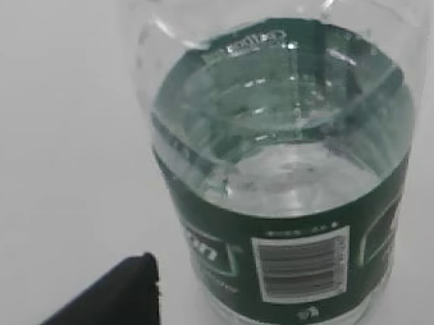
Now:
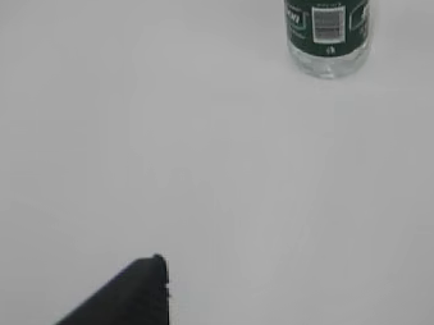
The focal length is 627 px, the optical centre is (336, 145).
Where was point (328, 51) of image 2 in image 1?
[302, 316]
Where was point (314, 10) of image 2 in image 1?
[258, 244]
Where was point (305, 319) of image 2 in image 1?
out of view
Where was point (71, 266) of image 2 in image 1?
out of view
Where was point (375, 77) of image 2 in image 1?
out of view
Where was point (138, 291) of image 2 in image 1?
on the gripper
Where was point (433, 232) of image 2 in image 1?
out of view
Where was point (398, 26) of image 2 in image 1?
out of view
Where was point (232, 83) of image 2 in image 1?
out of view
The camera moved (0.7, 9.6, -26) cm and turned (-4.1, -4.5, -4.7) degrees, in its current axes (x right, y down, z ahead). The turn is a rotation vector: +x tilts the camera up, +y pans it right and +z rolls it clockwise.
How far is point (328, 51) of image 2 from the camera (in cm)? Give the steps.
Match in image 1: (302, 316)
Lens distortion: small
Corrected for the turn = (302, 316) rotated by (4.1, 4.5, 4.7) degrees = (340, 267)
Disparity in y = 267 − 51 = 216 px
Pixels from centre = 267 − 145 = 122 px
Depth = (focal length × move down − pixels from centre × move ahead) ÷ disparity = (627 × 9.6 − 122 × (-26)) ÷ 216 = (6019.2 − (-3172)) ÷ 216 = 9191.2 ÷ 216 = 42.6 cm
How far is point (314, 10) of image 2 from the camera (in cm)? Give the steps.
Match in image 1: (258, 244)
Lens distortion: small
Corrected for the turn = (258, 244) rotated by (4.1, 4.5, 4.7) degrees = (302, 193)
Disparity in y = 193 − 10 = 183 px
Pixels from centre = 193 − 145 = 48 px
Depth = (focal length × move down − pixels from centre × move ahead) ÷ disparity = (627 × 9.6 − 48 × (-26)) ÷ 183 = (6019.2 − (-1248)) ÷ 183 = 7267.2 ÷ 183 = 39.7 cm
